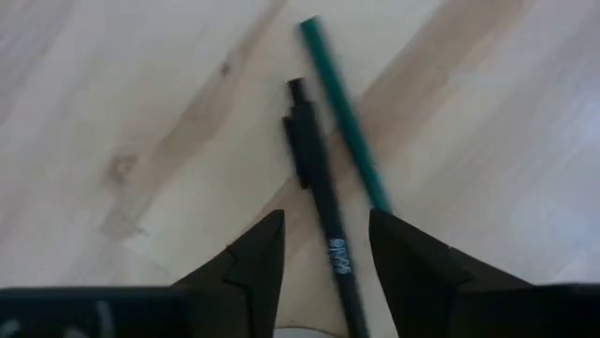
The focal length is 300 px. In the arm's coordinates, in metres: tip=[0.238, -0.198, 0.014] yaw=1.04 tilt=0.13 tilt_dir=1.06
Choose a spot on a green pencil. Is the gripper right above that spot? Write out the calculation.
Green pencil: pixel (342, 112)
Going straight down, the gripper lands at: (318, 196)
Gap right in the image ≈ 0.009 m
Gap up in the image ≈ 0.036 m
Image right, in the arm's axes = (cos(yaw), sin(yaw)) = (cos(1.04), sin(1.04)) = (0.506, 0.862)
Image up, in the arm's axes = (-sin(yaw), cos(yaw)) = (-0.862, 0.506)
Move = gap right · image right + gap up · image up = 0.009 · (0.506, 0.862) + 0.036 · (-0.862, 0.506) = (-0.026, 0.026) m
Target = tip + move = (0.238, -0.198) + (-0.026, 0.026) = (0.212, -0.172) m
Distance to move = √((-0.026)² + 0.026²) = 0.037 m
Lined up (within 0.02 m)? 0.037 ≥ 0.02, so no
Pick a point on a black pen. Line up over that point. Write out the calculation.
Black pen: pixel (330, 222)
Going straight down, the gripper lands at: (318, 196)
Gap right in the image ≈ 0.005 m
Gap up in the image ≈ -0.012 m
Image right, in the arm's axes = (cos(yaw), sin(yaw)) = (cos(1.04), sin(1.04)) = (0.506, 0.862)
Image up, in the arm's axes = (-sin(yaw), cos(yaw)) = (-0.862, 0.506)
Move = gap right · image right + gap up · image up = 0.005 · (0.506, 0.862) + (-0.012) · (-0.862, 0.506) = (0.013, -0.002) m
Target = tip + move = (0.238, -0.198) + (0.013, -0.002) = (0.251, -0.200) m
Distance to move = √(0.013² + (-0.002)²) = 0.013 m
Lined up to begin with (within 0.02 m)? 0.013 < 0.02, so yes
